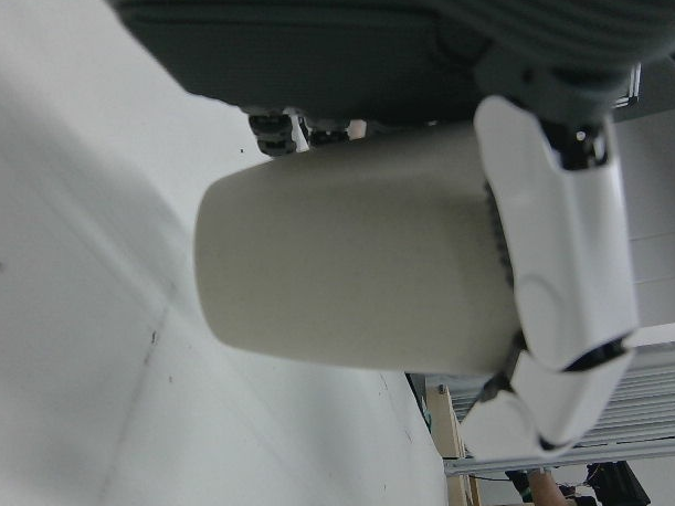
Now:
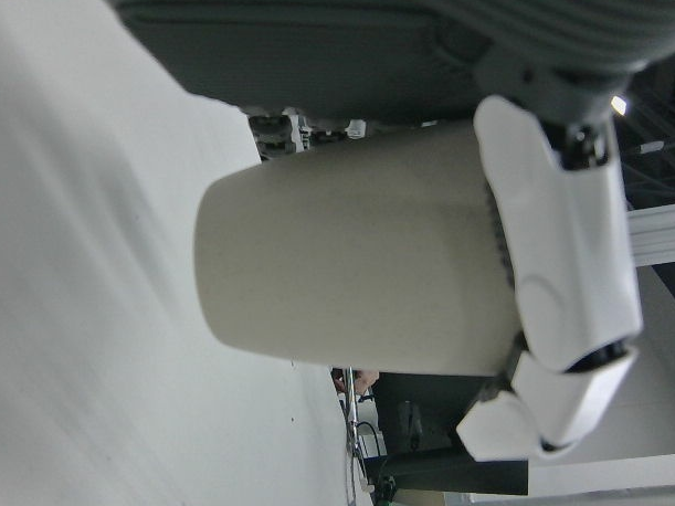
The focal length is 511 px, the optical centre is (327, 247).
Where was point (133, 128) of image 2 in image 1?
out of view
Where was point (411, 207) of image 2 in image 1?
moved
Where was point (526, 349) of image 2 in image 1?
on the gripper
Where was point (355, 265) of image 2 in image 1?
moved
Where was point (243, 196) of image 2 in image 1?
moved
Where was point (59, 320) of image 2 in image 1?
out of view
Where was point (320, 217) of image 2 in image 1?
moved
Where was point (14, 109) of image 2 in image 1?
out of view
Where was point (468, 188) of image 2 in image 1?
moved
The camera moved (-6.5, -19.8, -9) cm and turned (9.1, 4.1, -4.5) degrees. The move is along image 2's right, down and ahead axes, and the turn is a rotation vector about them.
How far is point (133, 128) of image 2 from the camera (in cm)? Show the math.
Same point in image 1: out of view, so can't triangulate
Depth ~ 29.9 cm
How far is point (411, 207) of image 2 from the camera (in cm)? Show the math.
Same point in image 1: it moved, so can't triangulate
Depth ~ 10.7 cm
